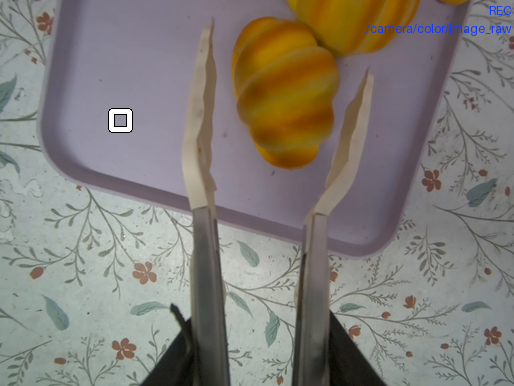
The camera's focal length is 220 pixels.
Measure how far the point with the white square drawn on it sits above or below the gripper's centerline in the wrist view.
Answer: Up by 60 mm
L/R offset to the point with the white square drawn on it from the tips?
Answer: Left by 101 mm
